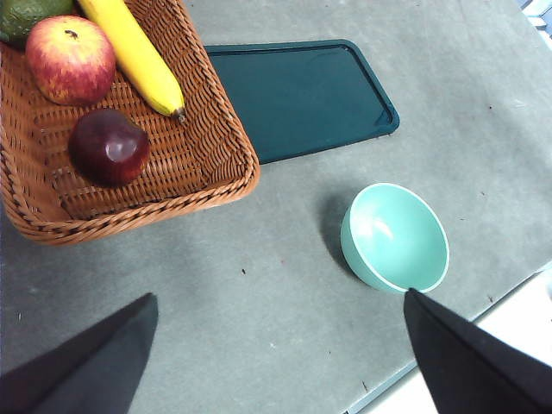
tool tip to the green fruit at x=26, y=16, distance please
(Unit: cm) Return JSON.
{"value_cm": 36.7}
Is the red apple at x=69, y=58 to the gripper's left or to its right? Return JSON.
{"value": "left"}
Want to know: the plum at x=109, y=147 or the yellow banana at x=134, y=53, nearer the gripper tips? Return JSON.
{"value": "plum"}
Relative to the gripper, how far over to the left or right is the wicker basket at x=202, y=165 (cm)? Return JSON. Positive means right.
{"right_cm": -8.2}
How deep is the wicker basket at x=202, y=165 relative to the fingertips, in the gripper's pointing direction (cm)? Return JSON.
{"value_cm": 28.1}
